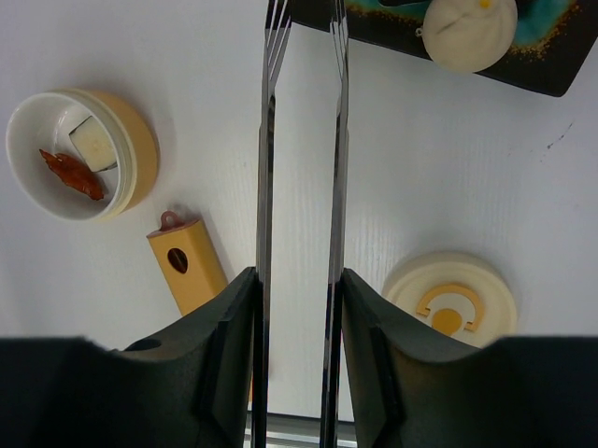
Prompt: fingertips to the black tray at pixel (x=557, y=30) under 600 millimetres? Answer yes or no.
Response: yes

